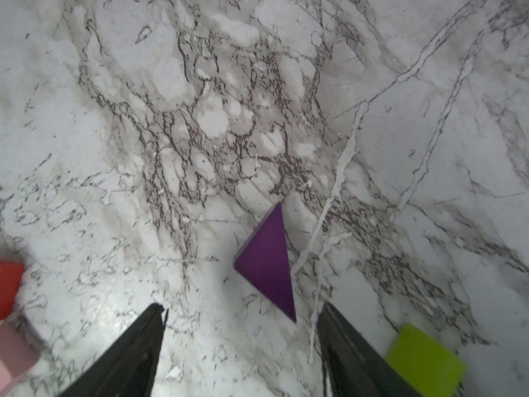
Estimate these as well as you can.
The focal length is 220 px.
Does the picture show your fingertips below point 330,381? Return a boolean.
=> False.
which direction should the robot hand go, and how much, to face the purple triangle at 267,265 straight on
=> That's 12 mm to the right and 2 mm up.
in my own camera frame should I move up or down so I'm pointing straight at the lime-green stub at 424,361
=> Down, in the camera frame.
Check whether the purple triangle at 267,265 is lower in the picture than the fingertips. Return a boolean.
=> False.
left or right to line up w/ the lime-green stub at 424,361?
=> Easy: right.
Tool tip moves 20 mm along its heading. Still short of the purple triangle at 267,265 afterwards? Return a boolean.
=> true
